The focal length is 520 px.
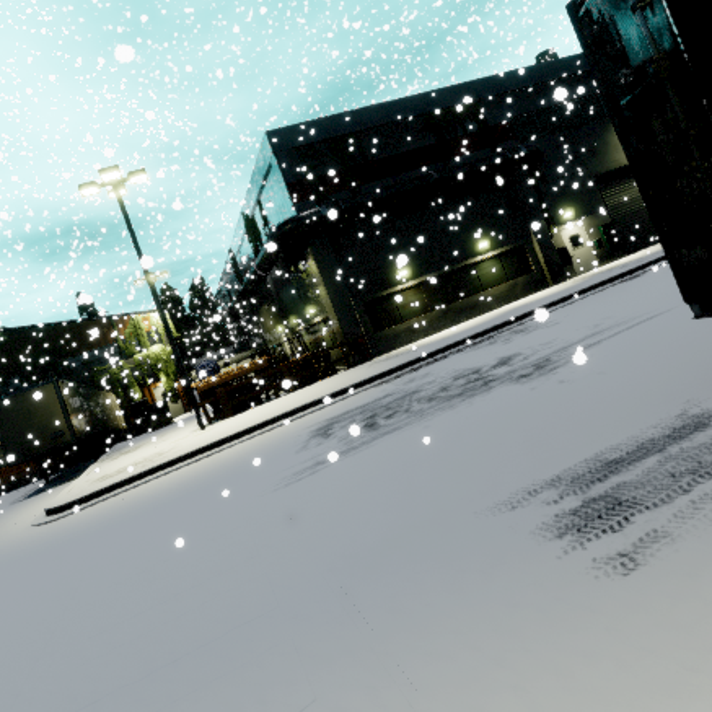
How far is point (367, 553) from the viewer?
5.13 metres

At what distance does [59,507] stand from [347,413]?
8010 mm

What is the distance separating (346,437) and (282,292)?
21.8 metres

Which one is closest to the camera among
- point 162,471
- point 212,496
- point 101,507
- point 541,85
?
point 212,496

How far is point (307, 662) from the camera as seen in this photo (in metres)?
3.83

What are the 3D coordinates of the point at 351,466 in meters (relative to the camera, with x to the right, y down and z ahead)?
(-0.10, 1.67, 8.25)

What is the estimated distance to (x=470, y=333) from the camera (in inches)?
718

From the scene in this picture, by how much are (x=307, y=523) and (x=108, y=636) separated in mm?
2346

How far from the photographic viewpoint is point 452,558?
4497mm

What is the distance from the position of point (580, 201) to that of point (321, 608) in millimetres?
27459

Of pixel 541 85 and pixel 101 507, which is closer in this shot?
pixel 101 507

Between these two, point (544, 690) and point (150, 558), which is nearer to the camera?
point (544, 690)

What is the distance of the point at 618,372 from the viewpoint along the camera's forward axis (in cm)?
806

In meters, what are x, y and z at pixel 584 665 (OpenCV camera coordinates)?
(1.18, 1.60, 2.97)

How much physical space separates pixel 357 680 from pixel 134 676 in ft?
7.11

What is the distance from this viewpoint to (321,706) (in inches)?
131

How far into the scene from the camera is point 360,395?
15.3m

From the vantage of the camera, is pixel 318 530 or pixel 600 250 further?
pixel 600 250

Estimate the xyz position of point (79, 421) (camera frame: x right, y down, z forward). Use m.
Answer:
(-12.24, 2.81, 22.63)

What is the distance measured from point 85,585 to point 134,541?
1.33 m

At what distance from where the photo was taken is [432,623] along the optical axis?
12.3 feet

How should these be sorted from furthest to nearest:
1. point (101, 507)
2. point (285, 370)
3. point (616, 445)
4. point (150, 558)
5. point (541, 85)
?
point (541, 85)
point (285, 370)
point (101, 507)
point (150, 558)
point (616, 445)

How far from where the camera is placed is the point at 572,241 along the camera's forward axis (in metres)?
26.9
